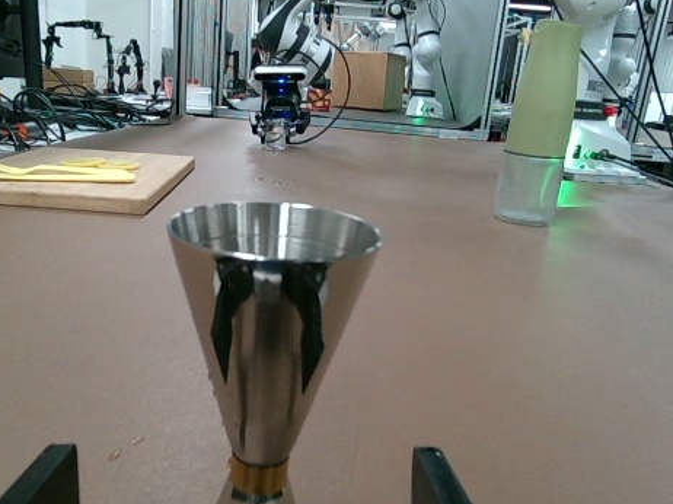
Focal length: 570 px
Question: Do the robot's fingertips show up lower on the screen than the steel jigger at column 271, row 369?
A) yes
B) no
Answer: A) yes

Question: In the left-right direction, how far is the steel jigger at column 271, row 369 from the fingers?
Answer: right: 8mm

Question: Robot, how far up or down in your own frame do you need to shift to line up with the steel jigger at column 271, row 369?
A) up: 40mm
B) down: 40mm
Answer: A) up: 40mm

